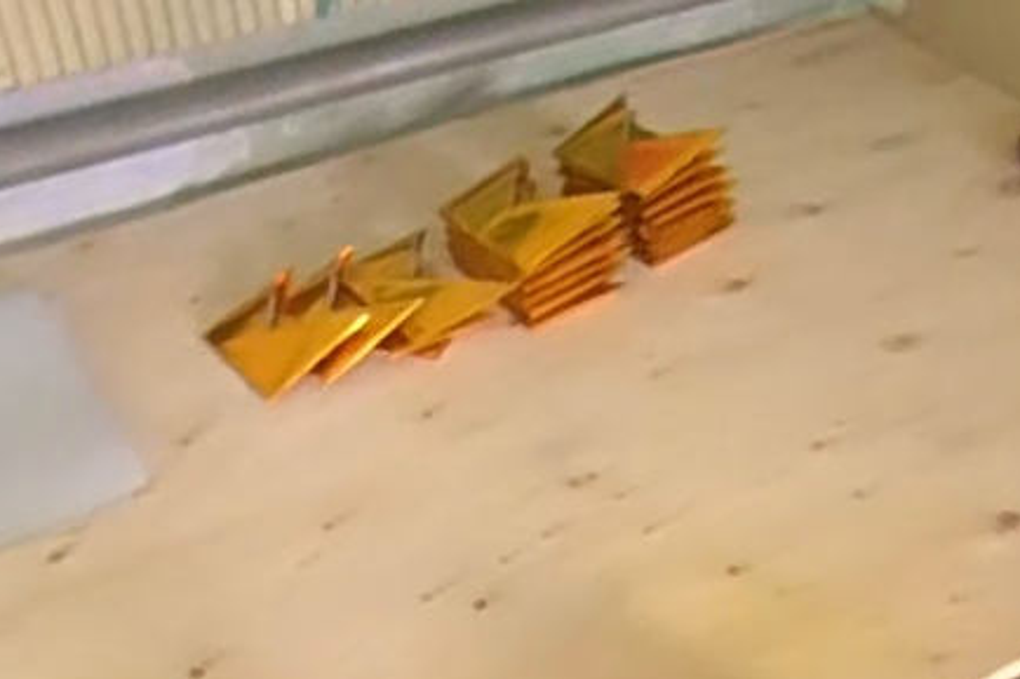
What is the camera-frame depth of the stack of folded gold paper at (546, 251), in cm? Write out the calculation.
Opposite edges: (476, 279), (608, 192)
True span across the line of sight: about 10.2 cm
Span in the image = sqrt((608 - 476)^2 + (279 - 192)^2) = 158 px
Focal length: about 1350 px
Depth = focal length * true span / span in the image = 1350 * 10.2 / 158 = 87.2 cm
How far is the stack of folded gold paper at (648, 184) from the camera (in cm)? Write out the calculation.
Opposite edges: (592, 116), (721, 231)
True span across the line of sight: about 11.8 cm
Span in the image = sqrt((721 - 592)^2 + (231 - 116)^2) = 173 px
Depth = focal length * true span / span in the image = 1350 * 11.8 / 173 = 92.1 cm
